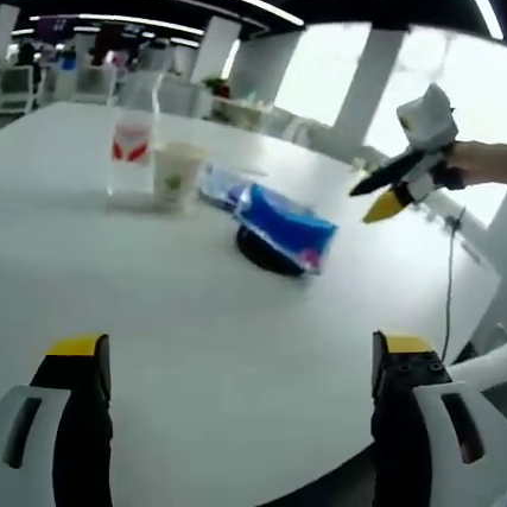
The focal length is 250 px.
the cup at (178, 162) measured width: 5.9 cm
